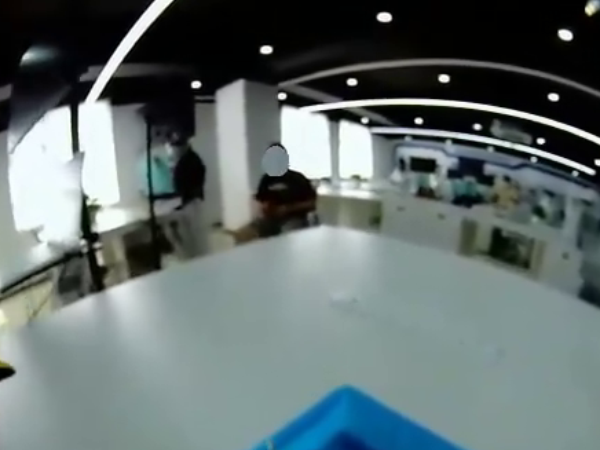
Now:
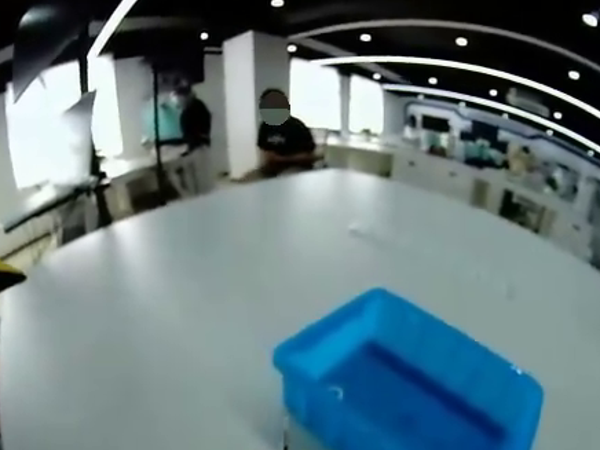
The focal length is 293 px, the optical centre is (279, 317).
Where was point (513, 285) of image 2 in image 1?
[499, 345]
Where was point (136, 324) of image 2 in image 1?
[127, 407]
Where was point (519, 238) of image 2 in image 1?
[508, 286]
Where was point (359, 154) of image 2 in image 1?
[350, 203]
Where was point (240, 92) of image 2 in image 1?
[232, 143]
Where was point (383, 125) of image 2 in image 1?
[372, 170]
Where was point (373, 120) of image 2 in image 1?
[363, 165]
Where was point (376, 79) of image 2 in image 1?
[364, 123]
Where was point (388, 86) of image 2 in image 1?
[376, 129]
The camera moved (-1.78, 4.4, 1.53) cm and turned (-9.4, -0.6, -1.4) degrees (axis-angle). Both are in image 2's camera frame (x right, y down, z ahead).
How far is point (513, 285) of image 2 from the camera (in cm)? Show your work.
Match in image 1: (499, 345)
Lens distortion: too large to triangulate
Estimated depth: about 36.0 cm
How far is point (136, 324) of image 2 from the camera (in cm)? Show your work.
Match in image 1: (127, 407)
Lens distortion: too large to triangulate
Estimated depth: about 29.7 cm
